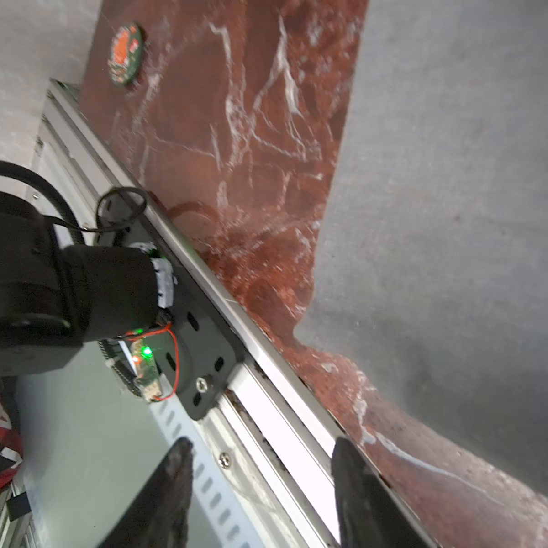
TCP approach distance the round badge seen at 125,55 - 0.26 meters.
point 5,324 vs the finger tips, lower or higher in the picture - Higher.
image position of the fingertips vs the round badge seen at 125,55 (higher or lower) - Lower.
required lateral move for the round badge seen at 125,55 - Left.
